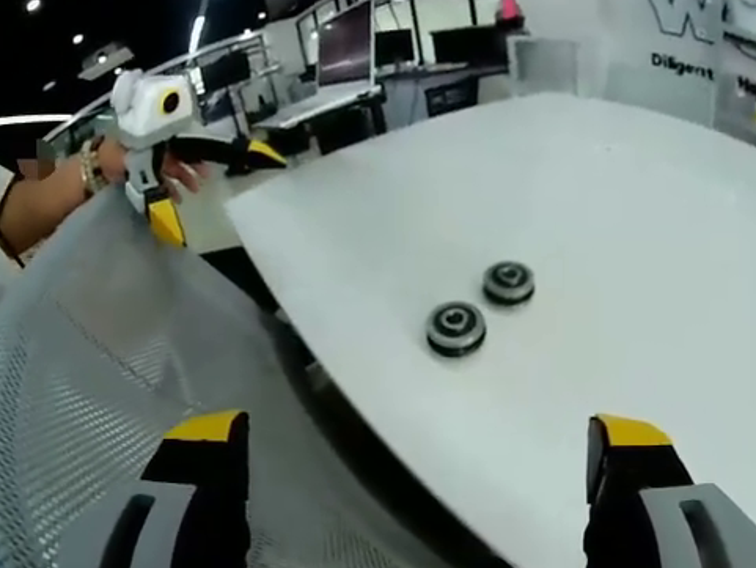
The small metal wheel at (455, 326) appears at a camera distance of nine inches.
